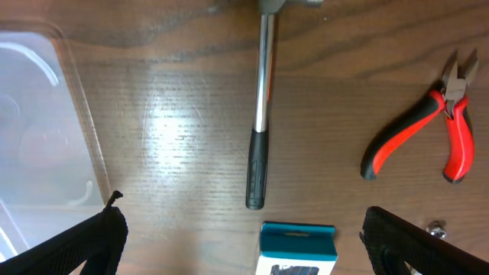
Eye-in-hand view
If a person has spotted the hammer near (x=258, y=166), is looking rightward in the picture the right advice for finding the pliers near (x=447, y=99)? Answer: yes
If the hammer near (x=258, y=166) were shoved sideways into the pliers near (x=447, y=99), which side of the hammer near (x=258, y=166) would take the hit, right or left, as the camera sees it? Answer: right
